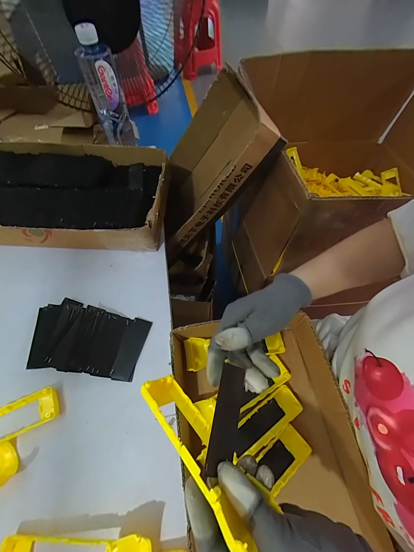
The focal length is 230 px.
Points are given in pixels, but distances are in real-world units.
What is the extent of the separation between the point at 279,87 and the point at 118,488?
103.2cm

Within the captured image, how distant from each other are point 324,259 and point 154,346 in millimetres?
278

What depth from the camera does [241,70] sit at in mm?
571

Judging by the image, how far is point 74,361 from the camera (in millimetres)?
338

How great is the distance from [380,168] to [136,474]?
4.156 feet

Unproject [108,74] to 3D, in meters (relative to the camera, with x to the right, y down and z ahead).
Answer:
(-0.179, -0.365, 0.419)

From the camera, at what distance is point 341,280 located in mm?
293

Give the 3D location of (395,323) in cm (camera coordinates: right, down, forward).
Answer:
(17.2, 4.3, 21.2)

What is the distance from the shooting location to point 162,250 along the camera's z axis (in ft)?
1.48

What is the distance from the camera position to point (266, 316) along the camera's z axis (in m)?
0.24

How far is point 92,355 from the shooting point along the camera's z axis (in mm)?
345

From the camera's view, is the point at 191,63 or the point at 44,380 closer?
the point at 44,380

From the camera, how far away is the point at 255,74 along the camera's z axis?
695mm

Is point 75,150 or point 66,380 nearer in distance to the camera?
point 66,380

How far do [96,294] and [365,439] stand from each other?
412 millimetres

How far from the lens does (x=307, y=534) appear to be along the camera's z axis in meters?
0.17

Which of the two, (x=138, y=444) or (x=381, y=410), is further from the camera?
(x=138, y=444)

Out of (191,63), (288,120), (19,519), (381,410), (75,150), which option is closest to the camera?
(381,410)

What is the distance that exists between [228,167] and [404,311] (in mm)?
429

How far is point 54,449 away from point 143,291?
245 millimetres

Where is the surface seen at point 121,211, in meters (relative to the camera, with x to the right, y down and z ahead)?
(-0.166, -0.125, 0.451)

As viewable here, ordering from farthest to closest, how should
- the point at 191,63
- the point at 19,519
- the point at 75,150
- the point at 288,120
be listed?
the point at 191,63 > the point at 288,120 > the point at 75,150 > the point at 19,519

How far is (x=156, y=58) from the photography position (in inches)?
83.59
